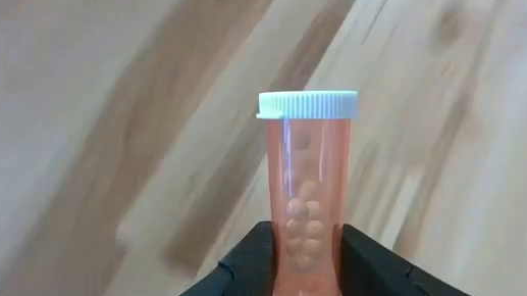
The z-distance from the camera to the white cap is 8.3 cm.
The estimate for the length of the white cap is 2.7 cm.
